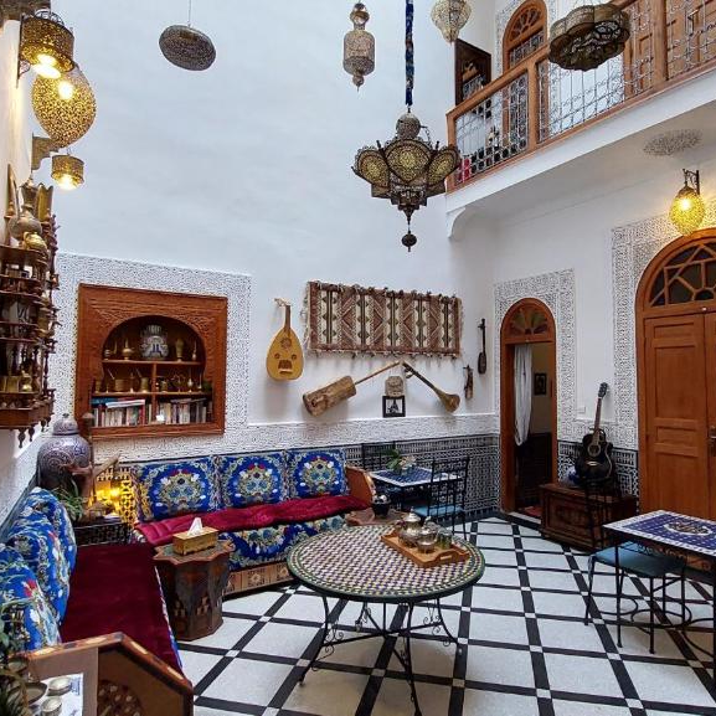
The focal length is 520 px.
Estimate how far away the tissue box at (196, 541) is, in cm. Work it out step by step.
Edges: (171, 545), (218, 535)
Real size ≈ 30.3 cm
Size in pixels = √((218 − 171)² + (545 − 535)²) = 48 px
Depth = focal length × real size / size in pixels = 520 × 30.3 / 48 = 328.2 cm
